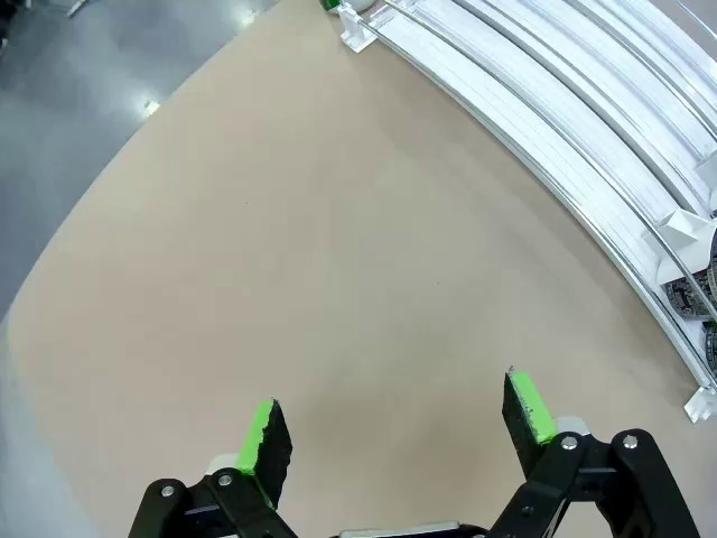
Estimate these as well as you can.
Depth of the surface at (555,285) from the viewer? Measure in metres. Looks like 0.231 metres.
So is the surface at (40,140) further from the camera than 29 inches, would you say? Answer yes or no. yes
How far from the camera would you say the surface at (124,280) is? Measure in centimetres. About 29.6 centimetres from the camera.
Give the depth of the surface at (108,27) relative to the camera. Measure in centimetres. 159.6 centimetres, roughly.
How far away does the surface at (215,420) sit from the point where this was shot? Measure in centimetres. About 26.7 centimetres from the camera.
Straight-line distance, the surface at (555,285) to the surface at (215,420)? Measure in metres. I get 0.247 metres.
